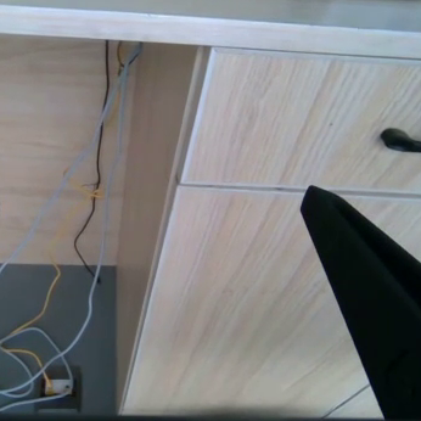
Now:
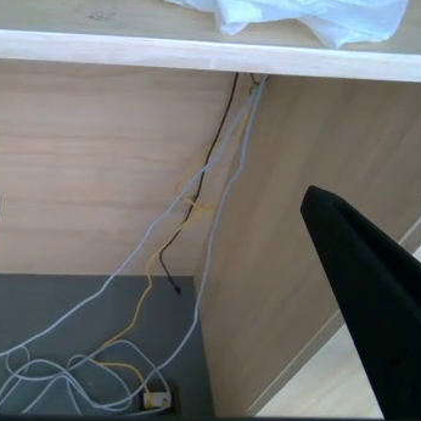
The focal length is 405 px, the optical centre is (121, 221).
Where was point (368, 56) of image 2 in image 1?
out of view
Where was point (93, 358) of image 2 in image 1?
[0, 345]
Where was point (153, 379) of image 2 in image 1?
[56, 365]
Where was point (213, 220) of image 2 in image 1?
[119, 209]
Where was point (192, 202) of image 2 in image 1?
[91, 189]
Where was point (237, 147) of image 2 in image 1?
[123, 133]
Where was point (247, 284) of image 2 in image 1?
[126, 270]
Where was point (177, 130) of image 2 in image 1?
[61, 116]
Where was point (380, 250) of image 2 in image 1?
on the gripper
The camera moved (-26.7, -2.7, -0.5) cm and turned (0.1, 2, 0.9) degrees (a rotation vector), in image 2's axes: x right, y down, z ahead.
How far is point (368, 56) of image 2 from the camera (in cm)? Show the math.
In image 1: out of view, so can't triangulate
Depth ≈ 26.0 cm
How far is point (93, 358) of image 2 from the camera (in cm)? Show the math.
In image 1: (0, 345)
Lens distortion: small
With the camera's turn undone = (0, 345) rotated by (-0.1, -2, -0.9) degrees = (-14, 349)
Shift in x = -14 - 93 = -107 px
Pixels from centre = -14 - 121 = -135 px
Depth = (focal length × move right - pixels from centre × move ahead) / shift = (405 × (-26.7) - (-135) × (-0.5)) / (-107) = (-10813.5 - 67.5) / (-107) = -10881 / (-107) = 101.7 cm
